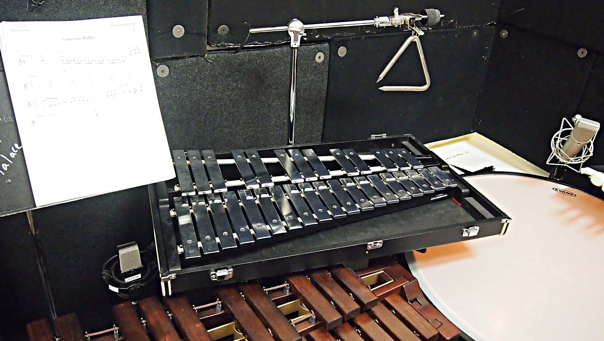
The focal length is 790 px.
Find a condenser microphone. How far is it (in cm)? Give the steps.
Location: (580, 136)
Opposite edges: (566, 155), (590, 120)
Size in the image = √((590 - 566)² + (155 - 120)²) = 42 px
True size ≈ 12.5 cm
Depth = focal length · true size / size in the image = 790 · 12.5 / 42 = 235.1 cm
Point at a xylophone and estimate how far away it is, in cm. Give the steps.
Location: (289, 193)
Opposite edges: (154, 215), (446, 166)
Size in the image = √((446 - 154)² + (215 - 166)²) = 296 px
True size ≈ 73.8 cm
Depth = focal length · true size / size in the image = 790 · 73.8 / 296 = 197.0 cm
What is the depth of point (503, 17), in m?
2.49
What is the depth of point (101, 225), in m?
2.06
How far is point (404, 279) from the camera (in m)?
1.92
